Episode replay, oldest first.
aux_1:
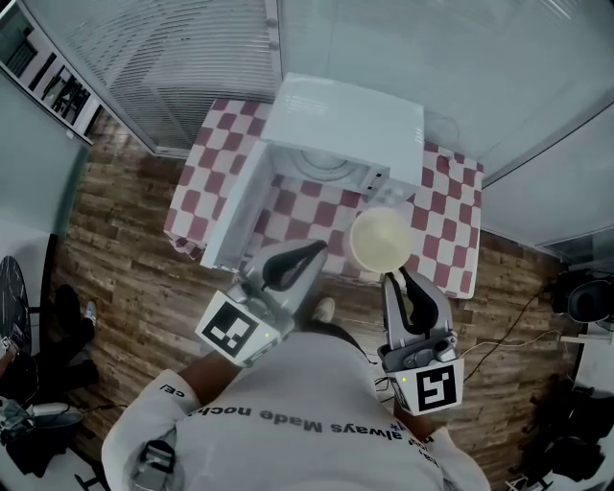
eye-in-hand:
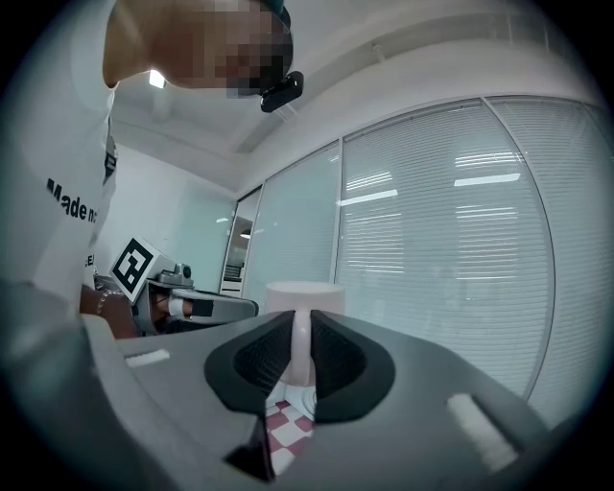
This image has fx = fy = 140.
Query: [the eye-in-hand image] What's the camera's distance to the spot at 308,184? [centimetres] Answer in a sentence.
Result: Looking through the camera, the spot at 308,184 is about 130.5 cm away.
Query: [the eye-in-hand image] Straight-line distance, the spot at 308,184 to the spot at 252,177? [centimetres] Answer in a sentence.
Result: Taking depth into account, the spot at 308,184 and the spot at 252,177 are 152.4 cm apart.
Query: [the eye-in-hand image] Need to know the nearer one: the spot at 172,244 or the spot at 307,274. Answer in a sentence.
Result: Of the spot at 172,244 and the spot at 307,274, the camera is closer to the spot at 307,274.
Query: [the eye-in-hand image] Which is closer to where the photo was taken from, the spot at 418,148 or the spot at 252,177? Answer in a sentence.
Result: Weighing the spot at 418,148 against the spot at 252,177 for camera distance, the nearer is the spot at 418,148.
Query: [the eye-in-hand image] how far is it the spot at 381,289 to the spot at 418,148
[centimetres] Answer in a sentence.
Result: Between the spot at 381,289 and the spot at 418,148, the distance is 92.1 cm.
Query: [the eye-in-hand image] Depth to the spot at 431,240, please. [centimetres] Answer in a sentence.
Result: The spot at 431,240 appears at a camera distance of 59.3 cm.
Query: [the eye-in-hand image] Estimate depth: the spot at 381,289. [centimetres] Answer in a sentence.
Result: The estimated depth of the spot at 381,289 from the camera is 70.6 cm.
